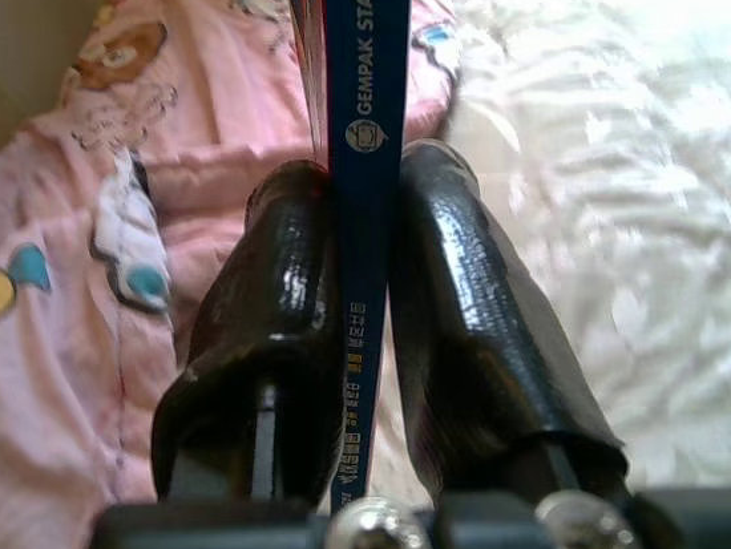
Q: Of the surface at <548, 204> and the surface at <702, 69>, which sits deeper in the scene?
A: The surface at <702, 69>.
Q: Determine whether the surface at <392, 246> is positioned at a distance of less than 1.9 in from the camera.
A: No.
Q: the camera and the surface at <613, 185> less than 30 in apart?
A: Yes.
